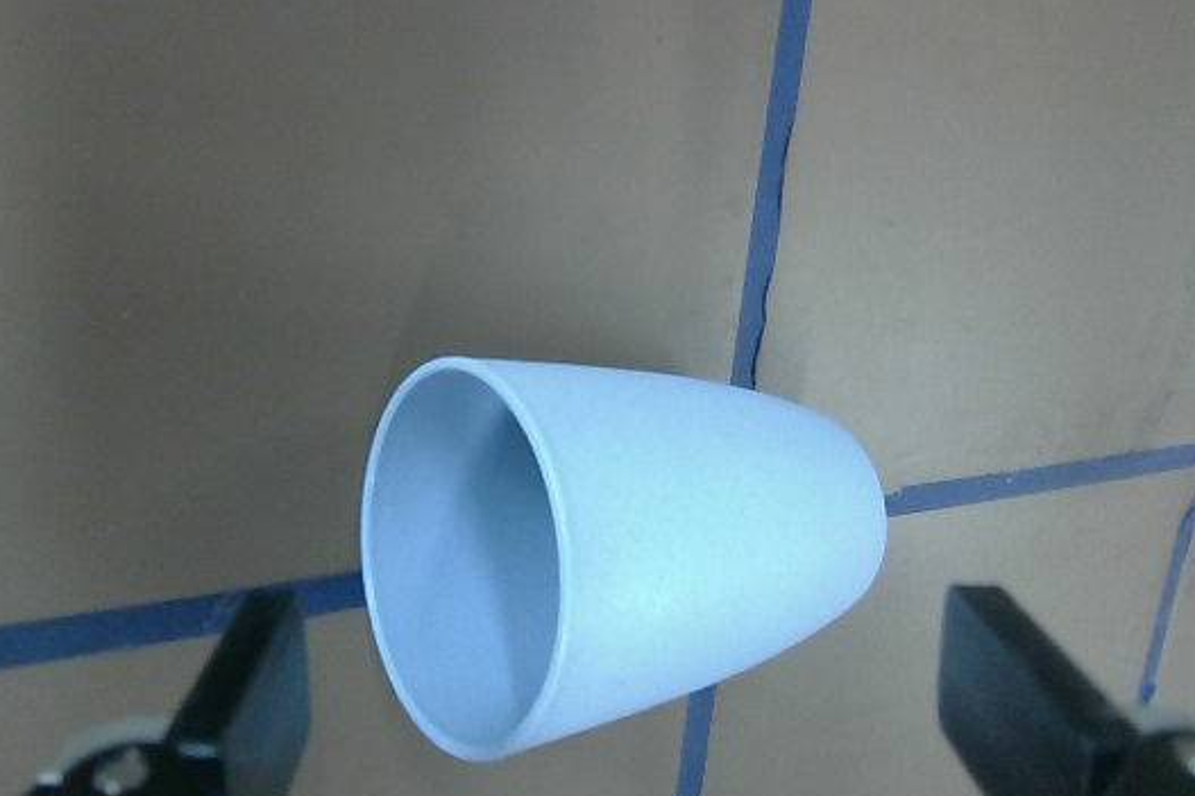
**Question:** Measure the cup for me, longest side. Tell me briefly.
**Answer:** around 11.3 cm

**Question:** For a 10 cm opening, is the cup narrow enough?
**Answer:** Yep

